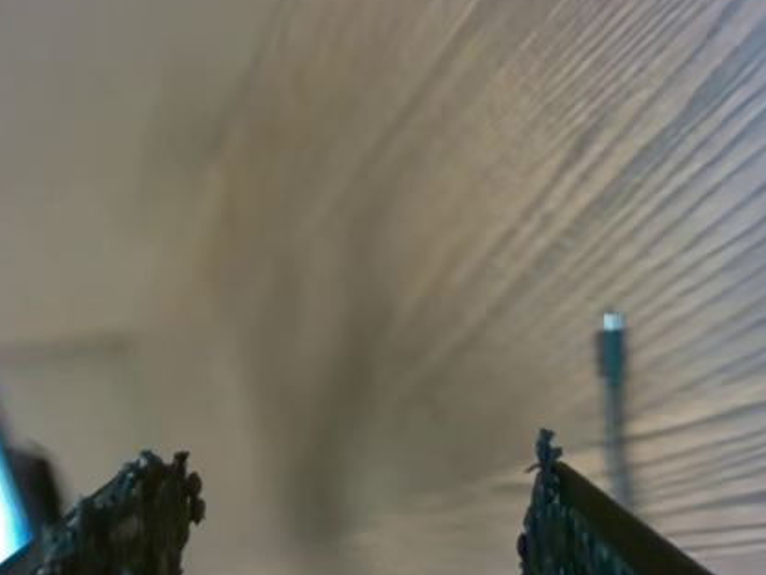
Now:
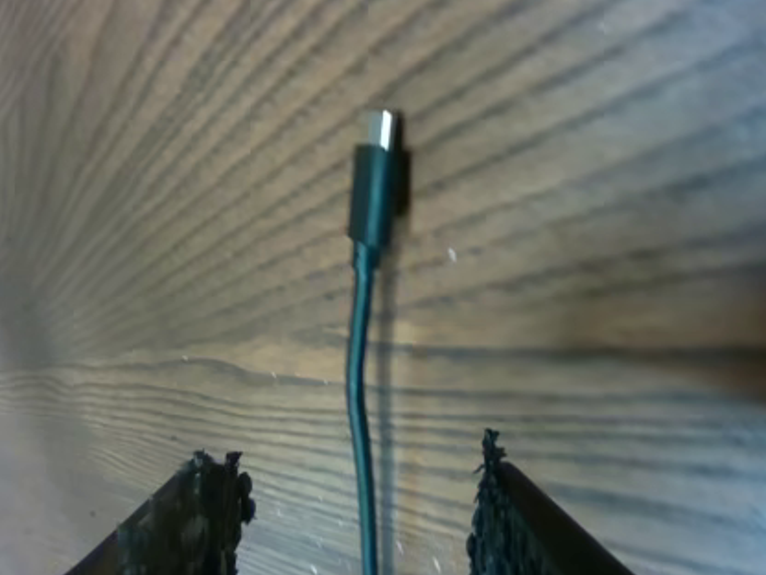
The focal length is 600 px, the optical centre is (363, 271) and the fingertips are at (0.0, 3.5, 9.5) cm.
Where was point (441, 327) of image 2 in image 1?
[656, 418]
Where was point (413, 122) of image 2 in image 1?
[626, 316]
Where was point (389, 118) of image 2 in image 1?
[614, 317]
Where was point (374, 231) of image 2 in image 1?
[614, 369]
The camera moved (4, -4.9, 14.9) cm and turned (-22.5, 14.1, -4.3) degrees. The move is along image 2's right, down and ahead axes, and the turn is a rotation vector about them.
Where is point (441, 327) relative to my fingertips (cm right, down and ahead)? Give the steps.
Match in image 1: (656, 418)
Lens distortion: small
Without the rotation = (656, 418) rotated by (22.5, -14.1, 4.3) degrees = (482, 190)
Disparity in y = 190 - 327 = -137 px
Pixels from centre = 190 - 271 = -81 px
Depth = (focal length * move down - pixels from centre * move ahead) / disparity = (600 * (-4.9) - (-81) * 14.9) / (-137) = (-2940 - (-1206.9)) / (-137) = -1733.1 / (-137) = 12.7 cm
Right of the camera = (x - centre x) * depth / focal length = (441 - 363) * 12.7 / 600 = 1.7 cm
Down from the camera = (y - centre y) * depth / focal length = (327 - 271) * 12.7 / 600 = 1.2 cm
From the fingertips = (right, down, depth) - fingertips = (1.7, 1.2, 12.7) - (0.0, 3.5, 9.5) = (1.7, -2.3, 3.2) cm
Would closing now pinch that exact spot? no
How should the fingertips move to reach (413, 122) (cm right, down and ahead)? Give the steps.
Match in image 1: (626, 316)
Lens distortion: too large to triangulate
Depth ~ 12.0 cm
Right of the camera = (x - centre x) * depth / focal length = (413 - 363) * 12.0 / 600 = 1.0 cm
Down from the camera = (y - centre y) * depth / focal length = (122 - 271) * 12.0 / 600 = -3.0 cm
From the fingertips = (right, down, depth) - fingertips = (1.0, -3.0, 12.0) - (0.0, 3.5, 9.5) = (1.0, -6.5, 2.5) cm
Would closing now pinch that exact spot? no
